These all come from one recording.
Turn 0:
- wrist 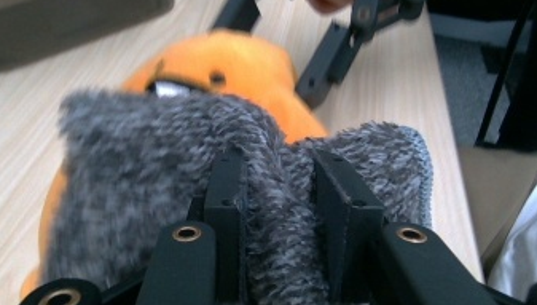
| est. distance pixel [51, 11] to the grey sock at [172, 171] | 11.0 inches |
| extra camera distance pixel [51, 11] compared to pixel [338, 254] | 8.1 inches |
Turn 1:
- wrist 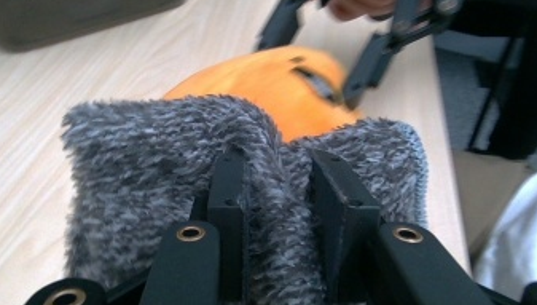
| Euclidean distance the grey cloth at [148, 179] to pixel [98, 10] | 11.8 inches |
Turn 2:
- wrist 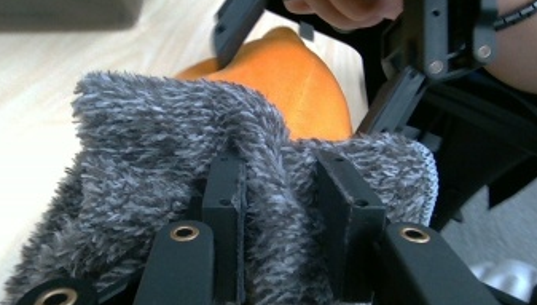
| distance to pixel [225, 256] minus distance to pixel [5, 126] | -5.3 inches |
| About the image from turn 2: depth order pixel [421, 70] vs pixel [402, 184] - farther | pixel [421, 70] |
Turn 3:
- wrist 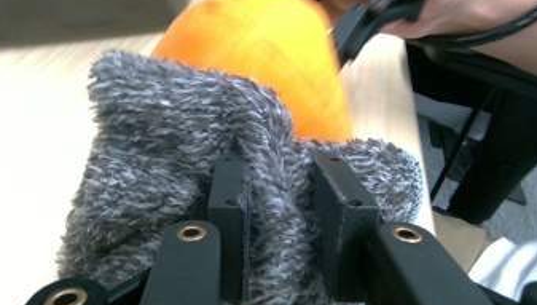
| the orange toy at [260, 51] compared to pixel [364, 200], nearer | pixel [364, 200] |
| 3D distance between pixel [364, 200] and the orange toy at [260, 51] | 3.0 inches |
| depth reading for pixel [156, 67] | 3.8 inches |
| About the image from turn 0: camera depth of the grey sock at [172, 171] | 3.6 inches |
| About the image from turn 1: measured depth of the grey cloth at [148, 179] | 3.5 inches |
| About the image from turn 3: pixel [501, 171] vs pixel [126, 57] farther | pixel [501, 171] |
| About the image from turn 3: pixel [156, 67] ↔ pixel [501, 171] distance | 19.4 inches |
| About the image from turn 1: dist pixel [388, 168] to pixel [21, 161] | 9.6 inches |
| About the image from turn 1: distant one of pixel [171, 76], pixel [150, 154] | pixel [171, 76] |
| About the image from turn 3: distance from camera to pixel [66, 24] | 11.5 inches |
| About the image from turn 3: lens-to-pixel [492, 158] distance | 18.0 inches |
